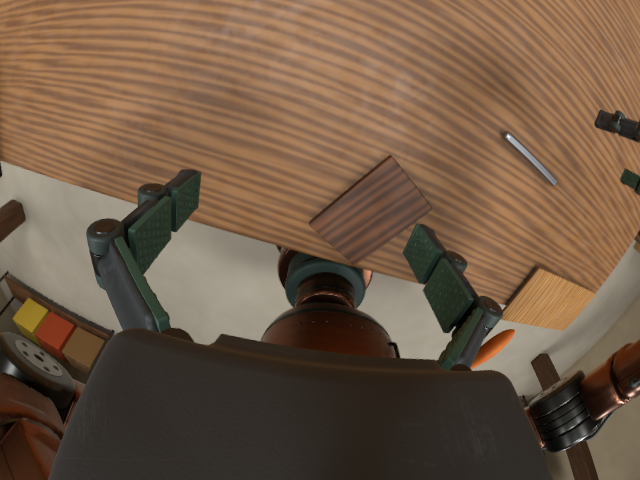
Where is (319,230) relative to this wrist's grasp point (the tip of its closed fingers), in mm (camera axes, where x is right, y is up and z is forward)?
(6, 4, 412)

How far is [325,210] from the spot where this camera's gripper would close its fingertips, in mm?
392

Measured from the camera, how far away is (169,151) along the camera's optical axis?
1.649 feet

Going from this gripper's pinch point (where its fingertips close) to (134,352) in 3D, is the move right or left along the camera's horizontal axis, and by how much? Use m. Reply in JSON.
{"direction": "left", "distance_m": 0.024}

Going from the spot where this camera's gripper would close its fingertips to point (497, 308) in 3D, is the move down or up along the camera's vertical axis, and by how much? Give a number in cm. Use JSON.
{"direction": "down", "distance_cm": 4.8}

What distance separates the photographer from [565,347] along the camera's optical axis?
237.6 centimetres

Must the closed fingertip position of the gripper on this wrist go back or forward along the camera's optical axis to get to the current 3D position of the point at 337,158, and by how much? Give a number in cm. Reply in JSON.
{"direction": "forward", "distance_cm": 34.4}

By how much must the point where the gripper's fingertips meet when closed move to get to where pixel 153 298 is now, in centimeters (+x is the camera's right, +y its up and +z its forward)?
(-4.0, -3.2, -10.2)

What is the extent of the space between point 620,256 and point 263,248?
5.877 ft

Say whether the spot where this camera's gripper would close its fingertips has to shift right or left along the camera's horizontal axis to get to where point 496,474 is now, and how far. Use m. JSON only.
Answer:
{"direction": "right", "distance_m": 0.038}

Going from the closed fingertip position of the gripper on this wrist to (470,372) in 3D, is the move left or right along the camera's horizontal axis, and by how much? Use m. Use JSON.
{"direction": "right", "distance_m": 0.042}

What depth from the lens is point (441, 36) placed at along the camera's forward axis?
1.217ft

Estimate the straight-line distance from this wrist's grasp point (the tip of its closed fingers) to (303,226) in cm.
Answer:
43.0

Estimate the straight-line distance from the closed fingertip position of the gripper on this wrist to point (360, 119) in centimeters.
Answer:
37.2

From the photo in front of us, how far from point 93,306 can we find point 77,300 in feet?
0.806

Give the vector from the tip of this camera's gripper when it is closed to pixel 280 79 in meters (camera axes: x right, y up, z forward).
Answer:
(-0.063, 0.267, 0.262)

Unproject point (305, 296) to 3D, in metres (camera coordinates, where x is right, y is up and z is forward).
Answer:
(-0.046, -0.179, 0.870)

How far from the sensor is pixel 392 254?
0.635 meters

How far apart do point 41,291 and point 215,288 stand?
100.40 inches

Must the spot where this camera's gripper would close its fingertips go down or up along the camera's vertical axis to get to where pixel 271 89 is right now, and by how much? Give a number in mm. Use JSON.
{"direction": "up", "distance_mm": 253}
